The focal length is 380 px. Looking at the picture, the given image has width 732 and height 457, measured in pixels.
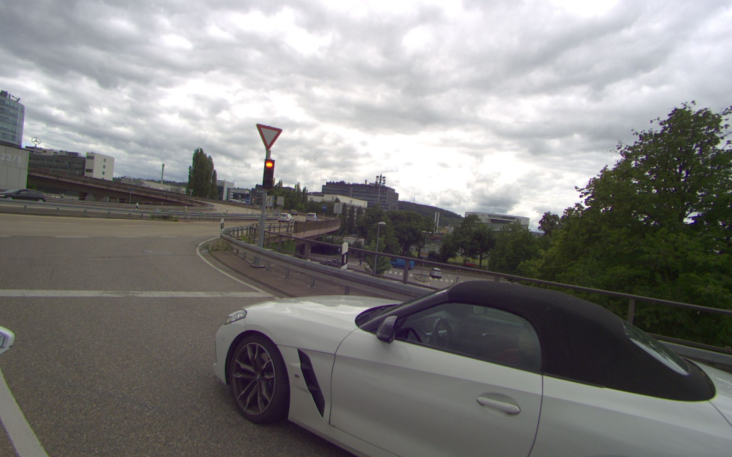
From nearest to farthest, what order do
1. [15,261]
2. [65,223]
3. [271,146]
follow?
1. [15,261]
2. [271,146]
3. [65,223]

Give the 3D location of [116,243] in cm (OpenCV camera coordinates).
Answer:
(-961, 17, 1437)

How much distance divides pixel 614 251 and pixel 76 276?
16261 mm

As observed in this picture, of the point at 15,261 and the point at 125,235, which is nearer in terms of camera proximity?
the point at 15,261

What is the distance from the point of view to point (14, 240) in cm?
1155

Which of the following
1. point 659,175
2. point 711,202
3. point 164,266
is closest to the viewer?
point 164,266

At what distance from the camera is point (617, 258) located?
14899 mm

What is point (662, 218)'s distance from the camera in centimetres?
1532

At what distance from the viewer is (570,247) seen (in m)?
22.3

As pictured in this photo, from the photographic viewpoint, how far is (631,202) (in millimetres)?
13939

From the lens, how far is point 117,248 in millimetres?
12972

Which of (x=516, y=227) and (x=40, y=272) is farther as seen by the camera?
(x=516, y=227)

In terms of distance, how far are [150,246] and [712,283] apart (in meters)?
19.4

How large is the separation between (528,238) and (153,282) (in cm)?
5144

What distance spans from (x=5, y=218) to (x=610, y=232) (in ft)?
92.2

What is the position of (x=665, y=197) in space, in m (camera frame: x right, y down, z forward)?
(11.44, -1.55, 14.48)

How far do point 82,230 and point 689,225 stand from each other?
2724 cm

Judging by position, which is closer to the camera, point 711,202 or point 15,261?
point 15,261

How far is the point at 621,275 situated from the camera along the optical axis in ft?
44.3

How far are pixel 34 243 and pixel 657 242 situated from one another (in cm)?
2016

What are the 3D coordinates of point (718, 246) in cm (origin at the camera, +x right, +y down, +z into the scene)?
(1189, 27, 1274)

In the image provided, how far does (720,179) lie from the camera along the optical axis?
15.2 metres

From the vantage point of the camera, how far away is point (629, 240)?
14.0 meters
